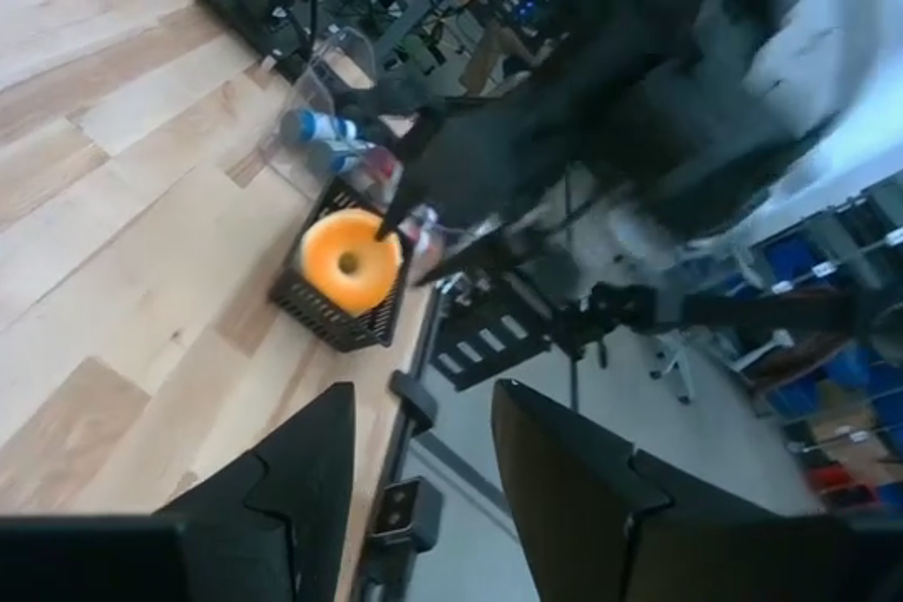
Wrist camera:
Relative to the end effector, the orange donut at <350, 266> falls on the left.
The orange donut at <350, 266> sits four hundred forty-six millimetres from the camera.
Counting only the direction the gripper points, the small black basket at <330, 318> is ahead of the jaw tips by three hundred twenty-three millimetres.
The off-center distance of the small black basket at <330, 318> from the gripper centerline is fifty-four millimetres left.
